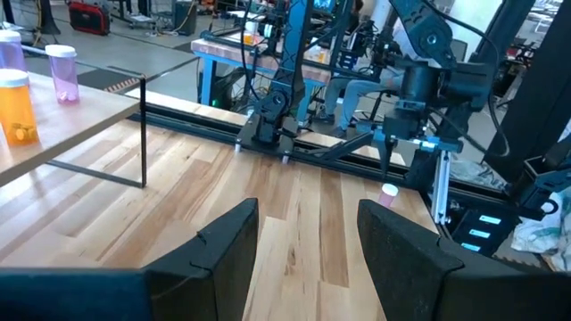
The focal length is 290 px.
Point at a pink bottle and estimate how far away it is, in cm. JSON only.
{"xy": [62, 53], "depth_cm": 32.4}
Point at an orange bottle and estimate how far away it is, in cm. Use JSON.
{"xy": [16, 111], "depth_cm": 25.0}
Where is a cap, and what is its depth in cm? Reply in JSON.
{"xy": [14, 38], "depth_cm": 33.1}
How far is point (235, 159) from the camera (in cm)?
60.1
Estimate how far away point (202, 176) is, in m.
0.526
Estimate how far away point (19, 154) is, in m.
0.249
